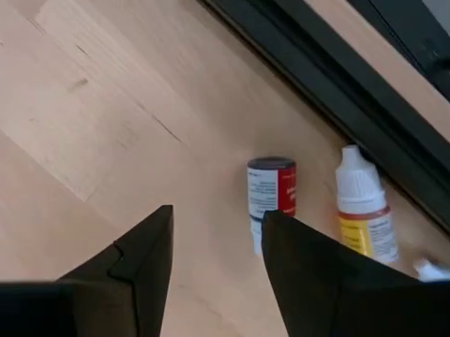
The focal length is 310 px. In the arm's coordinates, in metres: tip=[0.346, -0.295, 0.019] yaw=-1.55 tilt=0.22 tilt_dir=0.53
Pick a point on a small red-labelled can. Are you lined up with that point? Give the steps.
Small red-labelled can: at (270, 198)
Spot straight below the gripper: (221, 197)
Offset right in the image ≈ 0.018 m
Offset up in the image ≈ 0.005 m
Image right, in the arm's axes = (cos(yaw), sin(yaw)) = (cos(-1.55), sin(-1.55)) = (0.021, -1.000)
Image up, in the arm's axes = (-sin(yaw), cos(yaw)) = (1.000, 0.021)
Move = offset right × image right + offset up × image up = 0.018 × (0.021, -1.000) + 0.005 × (1.000, 0.021) = (0.005, -0.018) m
New position = tip + move = (0.346, -0.295) + (0.005, -0.018) = (0.351, -0.313) m
Length of the move = √(0.005² + (-0.018)²) = 0.019 m
Lined up (within 0.02 m)? 0.019 < 0.02, so yes
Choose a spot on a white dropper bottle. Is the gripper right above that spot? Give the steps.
White dropper bottle: at (362, 210)
Spot straight below the gripper: (221, 197)
Offset right in the image ≈ 0.052 m
Offset up in the image ≈ 0.001 m
Image right, in the arm's axes = (cos(yaw), sin(yaw)) = (cos(-1.55), sin(-1.55)) = (0.021, -1.000)
Image up, in the arm's axes = (-sin(yaw), cos(yaw)) = (1.000, 0.021)
Move = offset right × image right + offset up × image up = 0.052 × (0.021, -1.000) + 0.001 × (1.000, 0.021) = (0.002, -0.052) m
New position = tip + move = (0.346, -0.295) + (0.002, -0.052) = (0.348, -0.347) m
Length of the move = √(0.002² + (-0.052)²) = 0.052 m
Lined up (within 0.02 m)? 0.052 ≥ 0.02, so no
